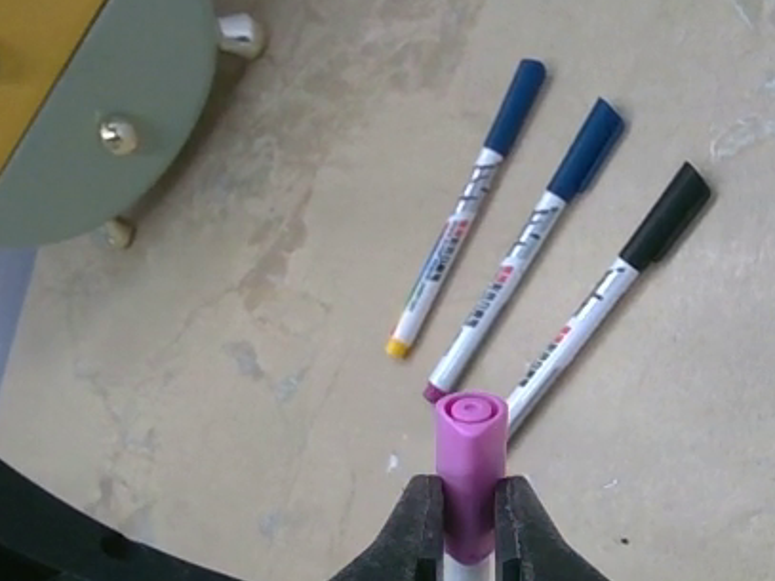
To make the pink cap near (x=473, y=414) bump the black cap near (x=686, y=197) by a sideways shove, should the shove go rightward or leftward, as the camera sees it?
Rightward.

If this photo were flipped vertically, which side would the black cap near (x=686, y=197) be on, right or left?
Right.

